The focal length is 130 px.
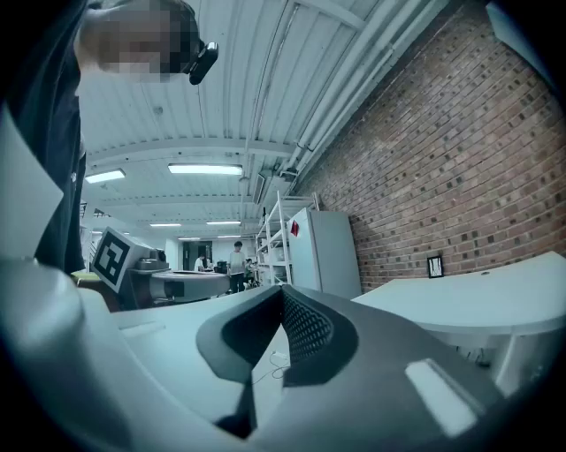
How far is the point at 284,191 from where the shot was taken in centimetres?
291.2

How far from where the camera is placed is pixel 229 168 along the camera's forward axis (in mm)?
1909

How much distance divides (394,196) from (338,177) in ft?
2.62

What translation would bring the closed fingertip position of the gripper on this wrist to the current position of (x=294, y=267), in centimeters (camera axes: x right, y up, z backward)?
(14.8, -47.9, -132.7)

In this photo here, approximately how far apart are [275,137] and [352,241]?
1883 millimetres

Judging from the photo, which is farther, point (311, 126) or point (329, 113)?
point (311, 126)

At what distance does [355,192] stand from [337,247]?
0.65m

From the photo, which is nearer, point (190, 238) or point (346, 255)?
point (346, 255)

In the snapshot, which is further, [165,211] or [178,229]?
[178,229]

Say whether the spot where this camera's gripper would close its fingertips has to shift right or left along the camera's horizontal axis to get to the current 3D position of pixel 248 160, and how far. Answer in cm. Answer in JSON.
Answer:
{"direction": "left", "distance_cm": 62.7}

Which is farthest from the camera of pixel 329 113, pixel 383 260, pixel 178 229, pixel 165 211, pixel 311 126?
pixel 178 229

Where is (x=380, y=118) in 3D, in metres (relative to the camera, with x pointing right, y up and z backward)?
(0.945, 0.980, -0.914)

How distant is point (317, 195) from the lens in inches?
82.04

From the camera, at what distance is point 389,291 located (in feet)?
2.25

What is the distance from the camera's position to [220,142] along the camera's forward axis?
5.716 feet

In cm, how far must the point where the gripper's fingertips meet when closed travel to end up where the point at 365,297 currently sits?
95.6

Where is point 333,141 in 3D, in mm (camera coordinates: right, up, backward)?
(712, 1091, -1616)

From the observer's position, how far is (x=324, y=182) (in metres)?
1.90

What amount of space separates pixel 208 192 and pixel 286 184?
210.2 centimetres

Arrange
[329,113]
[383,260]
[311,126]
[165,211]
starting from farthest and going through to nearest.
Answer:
[165,211] > [311,126] > [329,113] > [383,260]

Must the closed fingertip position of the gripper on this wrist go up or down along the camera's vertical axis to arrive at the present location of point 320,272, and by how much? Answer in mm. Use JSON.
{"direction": "down", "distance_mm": 401}

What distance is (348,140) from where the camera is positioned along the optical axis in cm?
136.3

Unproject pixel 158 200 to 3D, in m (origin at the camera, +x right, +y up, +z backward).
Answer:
(-3.330, 0.531, -2.811)

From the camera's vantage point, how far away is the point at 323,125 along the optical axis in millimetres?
1369

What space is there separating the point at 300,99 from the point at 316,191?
135.9 centimetres

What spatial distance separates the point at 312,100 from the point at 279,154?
935mm

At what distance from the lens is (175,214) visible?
384.4 cm
